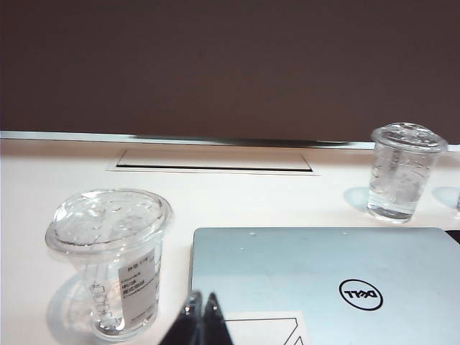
<question>I'm about to grab the coffee cup. How wide is it in meters?</question>
<answer>0.084</answer>
<question>In this picture, how far from the camera is the coffee cup in meters?</question>
<answer>0.226</answer>
